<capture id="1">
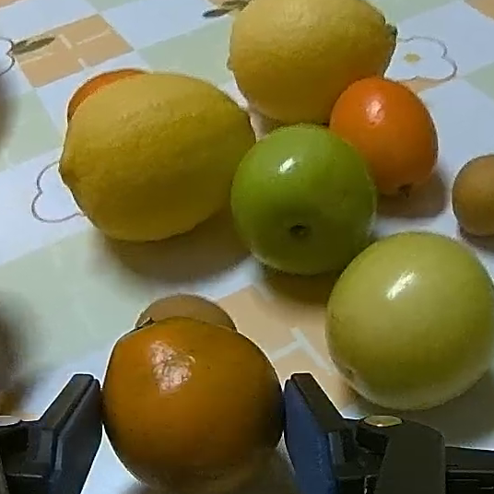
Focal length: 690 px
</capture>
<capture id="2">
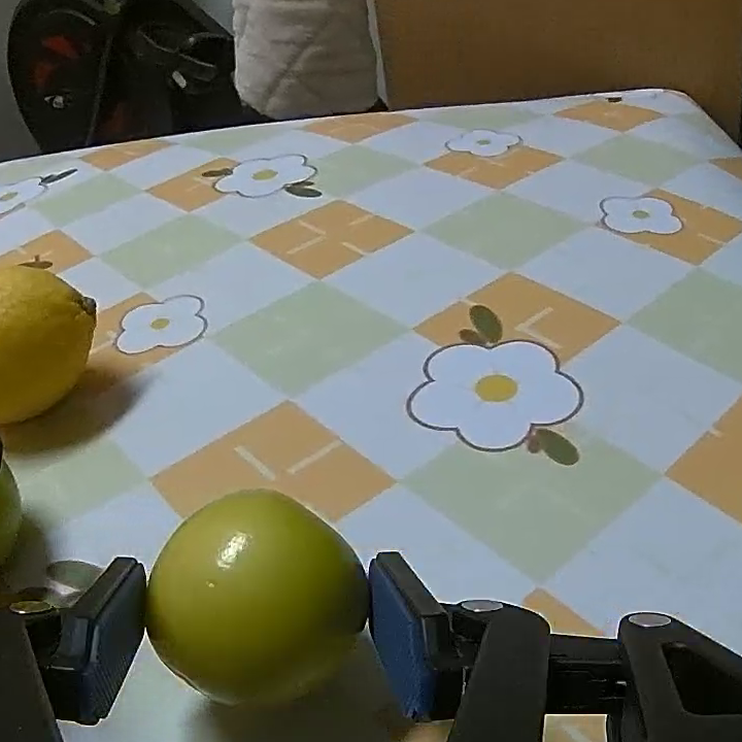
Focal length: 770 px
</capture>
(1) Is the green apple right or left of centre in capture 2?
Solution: left
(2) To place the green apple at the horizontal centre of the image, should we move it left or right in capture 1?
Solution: left
